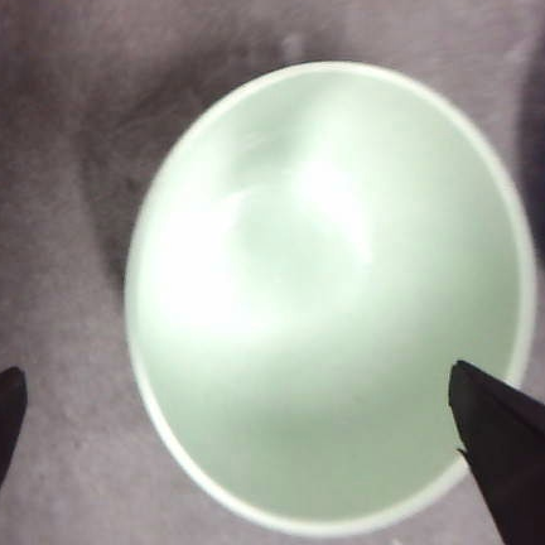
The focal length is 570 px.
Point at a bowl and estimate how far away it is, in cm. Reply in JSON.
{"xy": [331, 292], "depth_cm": 22.5}
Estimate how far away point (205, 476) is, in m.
0.16
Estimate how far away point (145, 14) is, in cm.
20.5
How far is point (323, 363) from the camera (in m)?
0.22
